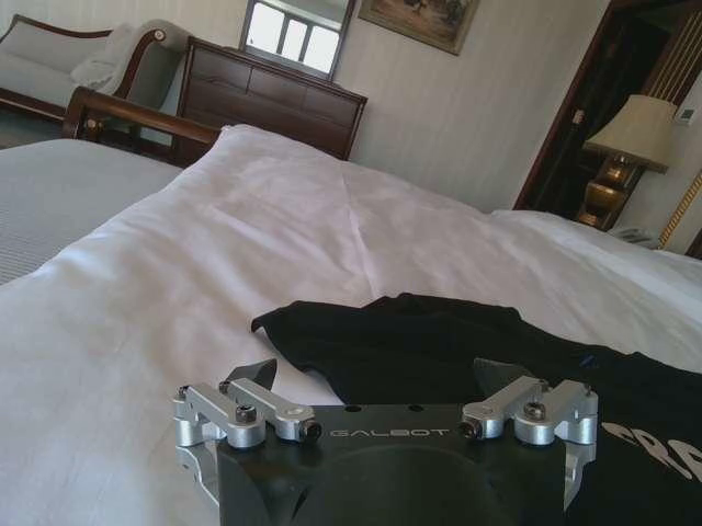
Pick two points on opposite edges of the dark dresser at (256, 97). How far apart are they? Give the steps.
True size ≈ 111.6 cm
Edge pixels: (184, 76), (357, 128)
Size in the image = √((357 − 184)² + (128 − 76)²) = 181 px
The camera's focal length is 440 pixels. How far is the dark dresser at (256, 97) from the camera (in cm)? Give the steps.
Distance from the camera = focal length × true size / size in the image = 440 × 111.6 / 181 = 271.3 cm
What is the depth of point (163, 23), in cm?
235.6
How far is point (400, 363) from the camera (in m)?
0.319
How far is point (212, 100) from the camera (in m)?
2.716
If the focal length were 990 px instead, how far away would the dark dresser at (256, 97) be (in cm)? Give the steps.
Distance from the camera = focal length × true size / size in the image = 990 × 111.6 / 181 = 610.4 cm
